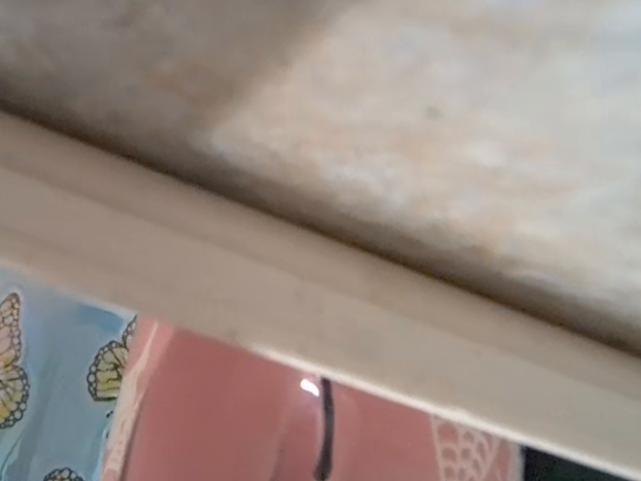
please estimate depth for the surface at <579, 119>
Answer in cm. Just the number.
5.2

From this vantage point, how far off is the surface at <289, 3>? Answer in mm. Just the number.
42

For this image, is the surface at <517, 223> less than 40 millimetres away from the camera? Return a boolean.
False

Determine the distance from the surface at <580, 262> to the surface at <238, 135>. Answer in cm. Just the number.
3.7

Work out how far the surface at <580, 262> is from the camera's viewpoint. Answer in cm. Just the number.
7.5

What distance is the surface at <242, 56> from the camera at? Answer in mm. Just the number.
49

